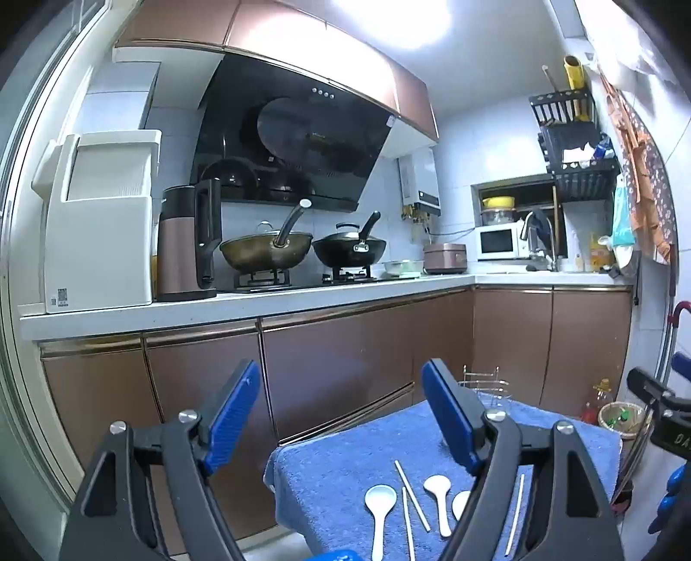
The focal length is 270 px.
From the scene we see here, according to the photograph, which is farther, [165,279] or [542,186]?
[542,186]

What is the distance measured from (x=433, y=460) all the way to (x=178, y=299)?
0.619 metres

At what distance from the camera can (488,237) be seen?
167.3cm

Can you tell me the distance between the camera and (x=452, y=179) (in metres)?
1.842

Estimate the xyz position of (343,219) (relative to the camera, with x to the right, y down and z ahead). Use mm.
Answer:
(9, -394, 1445)

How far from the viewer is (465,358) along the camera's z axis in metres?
1.262

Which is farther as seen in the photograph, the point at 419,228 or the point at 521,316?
the point at 419,228

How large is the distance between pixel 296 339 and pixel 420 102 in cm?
156.5

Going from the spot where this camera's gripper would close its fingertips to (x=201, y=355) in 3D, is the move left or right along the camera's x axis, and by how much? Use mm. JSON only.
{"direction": "left", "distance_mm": 284}

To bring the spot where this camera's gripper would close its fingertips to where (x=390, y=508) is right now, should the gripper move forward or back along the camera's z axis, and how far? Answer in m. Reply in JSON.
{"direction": "forward", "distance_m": 0.175}

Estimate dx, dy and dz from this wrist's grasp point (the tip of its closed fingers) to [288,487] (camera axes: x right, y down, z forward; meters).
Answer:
(-0.099, 0.334, 0.257)

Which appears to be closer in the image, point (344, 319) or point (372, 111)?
point (344, 319)

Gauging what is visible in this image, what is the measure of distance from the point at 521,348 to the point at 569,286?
39.8 centimetres

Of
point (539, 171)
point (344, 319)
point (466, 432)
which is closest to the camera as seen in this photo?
point (466, 432)

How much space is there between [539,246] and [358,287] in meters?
1.404

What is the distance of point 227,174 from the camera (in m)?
0.918

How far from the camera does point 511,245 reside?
1517 mm

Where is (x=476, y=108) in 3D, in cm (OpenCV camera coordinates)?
(108.2, -146.8, 154.9)

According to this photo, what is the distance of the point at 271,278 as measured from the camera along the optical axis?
852 millimetres

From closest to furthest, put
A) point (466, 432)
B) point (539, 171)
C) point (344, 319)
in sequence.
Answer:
point (466, 432) → point (344, 319) → point (539, 171)

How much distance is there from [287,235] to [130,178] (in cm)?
45.2

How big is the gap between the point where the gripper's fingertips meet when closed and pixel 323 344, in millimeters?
551

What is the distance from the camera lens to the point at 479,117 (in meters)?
1.555

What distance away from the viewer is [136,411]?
36.8 cm

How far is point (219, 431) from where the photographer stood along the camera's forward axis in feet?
0.248

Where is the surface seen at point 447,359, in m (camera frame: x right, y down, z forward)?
(0.485, 0.316, 1.121)

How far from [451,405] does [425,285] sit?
91.0 cm
